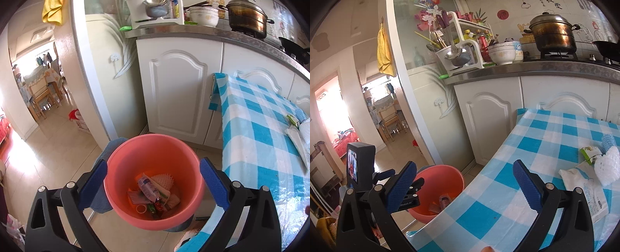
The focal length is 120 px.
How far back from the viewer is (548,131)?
30.2cm

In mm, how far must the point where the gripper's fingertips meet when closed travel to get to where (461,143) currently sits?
819

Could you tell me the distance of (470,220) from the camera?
0.16 metres

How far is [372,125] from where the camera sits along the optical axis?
1.89 meters

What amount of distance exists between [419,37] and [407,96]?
1.333 feet

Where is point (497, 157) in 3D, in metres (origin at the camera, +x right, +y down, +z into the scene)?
(0.078, 0.072, 0.280)

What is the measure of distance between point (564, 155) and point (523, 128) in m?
0.17

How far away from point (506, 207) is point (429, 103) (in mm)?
681

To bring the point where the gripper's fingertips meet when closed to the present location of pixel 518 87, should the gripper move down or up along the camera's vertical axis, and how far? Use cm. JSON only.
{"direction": "up", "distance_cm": 21.2}

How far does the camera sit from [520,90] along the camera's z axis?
1.496 feet

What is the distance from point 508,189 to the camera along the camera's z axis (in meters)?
0.19

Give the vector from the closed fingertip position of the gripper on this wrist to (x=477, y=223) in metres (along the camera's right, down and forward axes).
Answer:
(0.018, 0.121, 0.022)

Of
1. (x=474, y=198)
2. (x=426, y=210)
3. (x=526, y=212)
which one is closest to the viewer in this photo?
(x=526, y=212)

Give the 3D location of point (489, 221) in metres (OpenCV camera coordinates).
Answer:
(0.038, 0.152, 0.150)

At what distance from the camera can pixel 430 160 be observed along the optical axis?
831mm

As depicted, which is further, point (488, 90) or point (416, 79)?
point (416, 79)

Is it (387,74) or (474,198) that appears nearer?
(474,198)

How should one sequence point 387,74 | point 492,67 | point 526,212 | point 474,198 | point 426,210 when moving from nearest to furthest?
1. point 526,212
2. point 474,198
3. point 426,210
4. point 492,67
5. point 387,74

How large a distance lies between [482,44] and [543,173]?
69.6 centimetres

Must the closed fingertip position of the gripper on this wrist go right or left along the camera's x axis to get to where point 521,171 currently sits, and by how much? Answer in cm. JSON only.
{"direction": "right", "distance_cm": 4.8}

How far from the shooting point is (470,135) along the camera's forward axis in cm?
83.9

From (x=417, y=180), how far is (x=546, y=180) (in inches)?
10.04

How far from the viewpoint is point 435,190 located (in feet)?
1.52

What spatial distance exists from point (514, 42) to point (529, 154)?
588 millimetres

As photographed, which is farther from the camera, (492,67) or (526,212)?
(492,67)

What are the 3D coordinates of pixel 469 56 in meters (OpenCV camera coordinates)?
(0.019, -0.360, 0.525)

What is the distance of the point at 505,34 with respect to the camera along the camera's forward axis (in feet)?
2.42
